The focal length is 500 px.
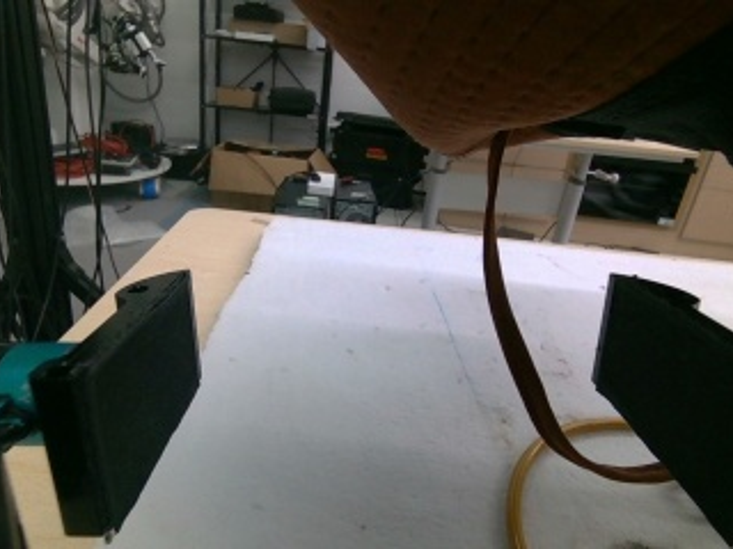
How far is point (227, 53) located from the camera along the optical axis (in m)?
3.254

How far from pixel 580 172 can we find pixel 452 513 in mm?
2131

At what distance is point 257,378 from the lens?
0.241 metres

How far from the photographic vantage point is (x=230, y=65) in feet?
10.765

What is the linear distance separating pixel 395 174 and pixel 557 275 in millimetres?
2514

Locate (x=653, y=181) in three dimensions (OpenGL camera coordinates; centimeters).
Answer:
(161.2, 52.1, -283.6)

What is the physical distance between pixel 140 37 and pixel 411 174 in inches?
65.16

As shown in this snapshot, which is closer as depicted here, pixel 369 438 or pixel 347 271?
pixel 369 438

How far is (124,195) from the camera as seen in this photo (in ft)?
8.828

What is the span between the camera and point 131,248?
205.4 centimetres

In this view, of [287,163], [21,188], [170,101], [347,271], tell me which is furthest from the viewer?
[170,101]

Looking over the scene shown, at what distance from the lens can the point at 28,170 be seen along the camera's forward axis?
986mm

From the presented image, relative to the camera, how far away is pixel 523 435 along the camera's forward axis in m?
0.227

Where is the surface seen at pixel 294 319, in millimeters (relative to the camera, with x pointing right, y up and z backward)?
(-44, -27, -300)

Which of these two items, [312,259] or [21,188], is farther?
[21,188]

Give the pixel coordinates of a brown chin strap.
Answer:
(509, 332)

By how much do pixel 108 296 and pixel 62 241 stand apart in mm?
886

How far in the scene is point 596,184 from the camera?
285.3 cm
